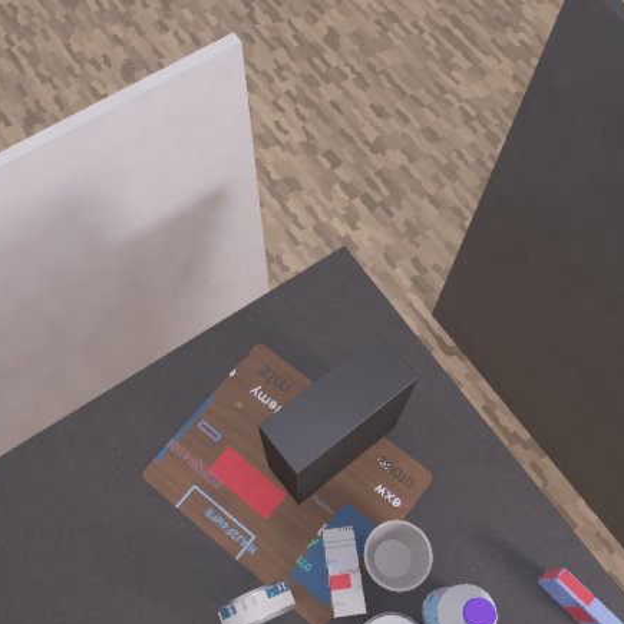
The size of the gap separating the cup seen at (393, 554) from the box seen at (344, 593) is 0.008 m.
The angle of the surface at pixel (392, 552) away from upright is 90 deg.
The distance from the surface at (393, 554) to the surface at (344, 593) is 0.086 m.
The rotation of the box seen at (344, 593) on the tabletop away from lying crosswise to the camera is 82 deg.
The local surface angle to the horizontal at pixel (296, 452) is 0 deg.
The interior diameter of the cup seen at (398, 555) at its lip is 0.073 m.
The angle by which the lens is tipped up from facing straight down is 24 deg.
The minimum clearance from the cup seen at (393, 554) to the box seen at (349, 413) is 0.084 m.
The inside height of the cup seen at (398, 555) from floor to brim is 0.053 m.
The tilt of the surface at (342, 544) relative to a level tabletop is 0 deg.
